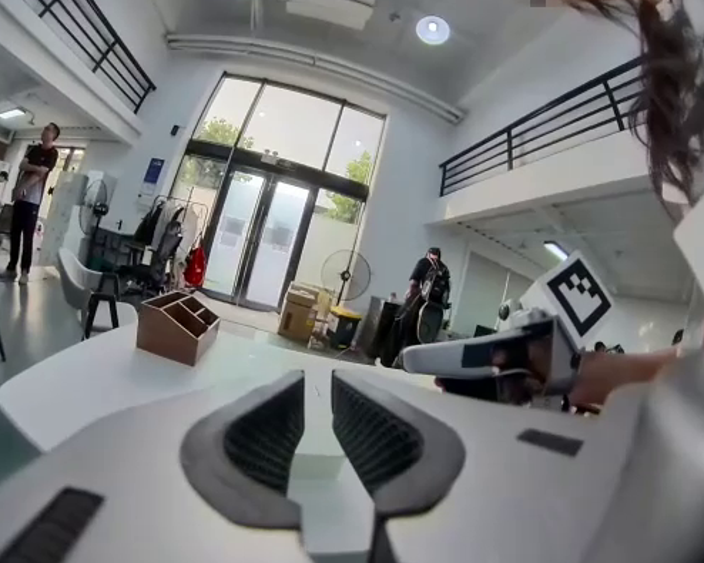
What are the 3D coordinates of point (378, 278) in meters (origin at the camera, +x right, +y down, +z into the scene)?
(0.450, -0.047, 3.661)

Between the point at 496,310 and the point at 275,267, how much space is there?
4.864 m

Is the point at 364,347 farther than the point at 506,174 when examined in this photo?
Yes

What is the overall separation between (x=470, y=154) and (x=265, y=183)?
11.838ft

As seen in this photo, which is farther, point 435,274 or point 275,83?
point 275,83

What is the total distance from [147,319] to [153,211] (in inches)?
136.40

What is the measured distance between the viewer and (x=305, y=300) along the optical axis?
9.368 ft

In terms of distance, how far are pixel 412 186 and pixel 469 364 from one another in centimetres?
413.2

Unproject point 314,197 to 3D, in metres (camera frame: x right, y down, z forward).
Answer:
(-0.638, -1.477, 3.525)

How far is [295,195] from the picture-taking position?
11.334 feet

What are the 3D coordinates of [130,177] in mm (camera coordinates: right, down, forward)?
(-3693, -1732, 2206)

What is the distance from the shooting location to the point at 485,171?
9.393 feet

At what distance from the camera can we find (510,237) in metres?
3.775

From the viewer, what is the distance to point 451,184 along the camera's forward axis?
3.615 metres

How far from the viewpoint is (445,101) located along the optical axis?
136.13 inches

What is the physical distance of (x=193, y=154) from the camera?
2.759 meters

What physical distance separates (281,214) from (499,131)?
3685 millimetres

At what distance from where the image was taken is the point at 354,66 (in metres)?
2.755

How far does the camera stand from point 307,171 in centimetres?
340.2

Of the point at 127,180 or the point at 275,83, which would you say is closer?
the point at 127,180

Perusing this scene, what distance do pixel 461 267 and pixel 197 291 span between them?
4.939 meters
